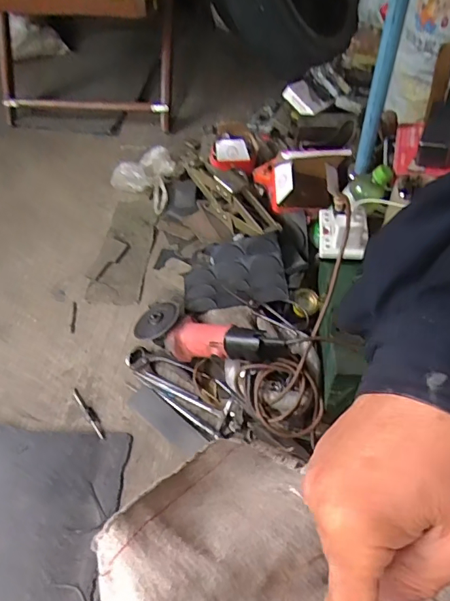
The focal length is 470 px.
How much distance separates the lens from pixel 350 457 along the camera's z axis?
197mm

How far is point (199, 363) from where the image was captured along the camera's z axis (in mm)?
820

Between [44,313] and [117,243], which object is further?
[117,243]

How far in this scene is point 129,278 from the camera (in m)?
0.95

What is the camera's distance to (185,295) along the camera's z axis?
869 mm

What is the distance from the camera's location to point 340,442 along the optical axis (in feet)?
0.70

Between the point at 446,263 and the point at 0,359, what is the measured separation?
80.7 cm

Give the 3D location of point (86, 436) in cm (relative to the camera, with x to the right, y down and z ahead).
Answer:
(-22.4, 21.9, 75.4)

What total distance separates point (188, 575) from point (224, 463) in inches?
3.42

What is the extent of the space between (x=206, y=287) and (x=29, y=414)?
37.3 centimetres

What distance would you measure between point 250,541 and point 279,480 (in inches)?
2.30

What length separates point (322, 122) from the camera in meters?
0.94

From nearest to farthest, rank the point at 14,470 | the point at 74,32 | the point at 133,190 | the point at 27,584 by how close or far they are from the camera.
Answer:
the point at 27,584 < the point at 14,470 < the point at 133,190 < the point at 74,32

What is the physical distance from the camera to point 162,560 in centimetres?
24.7

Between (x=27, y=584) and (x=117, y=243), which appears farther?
(x=117, y=243)

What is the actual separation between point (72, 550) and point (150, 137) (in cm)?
91.0

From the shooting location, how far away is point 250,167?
3.406ft

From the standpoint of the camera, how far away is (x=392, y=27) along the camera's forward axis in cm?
59.1

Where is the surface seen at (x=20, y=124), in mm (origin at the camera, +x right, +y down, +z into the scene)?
(-512, -440, 1169)

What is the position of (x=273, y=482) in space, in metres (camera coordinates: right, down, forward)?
(0.033, 0.122, 0.315)

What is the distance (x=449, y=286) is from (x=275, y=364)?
54.0 cm

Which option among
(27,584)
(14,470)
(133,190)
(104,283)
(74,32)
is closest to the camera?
(27,584)
